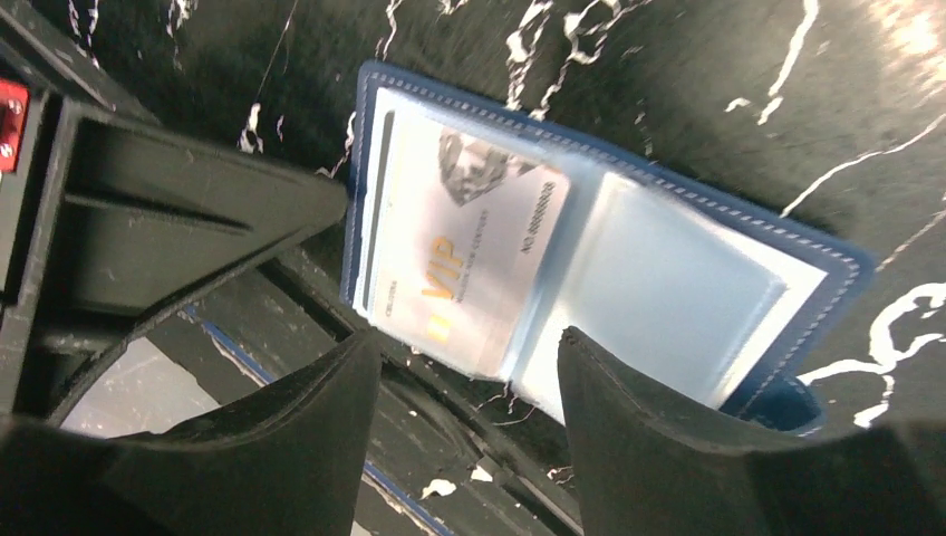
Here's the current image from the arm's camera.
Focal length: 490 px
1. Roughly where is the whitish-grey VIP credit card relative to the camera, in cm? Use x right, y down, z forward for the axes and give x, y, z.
(-0.2, -2.0, 15.8)
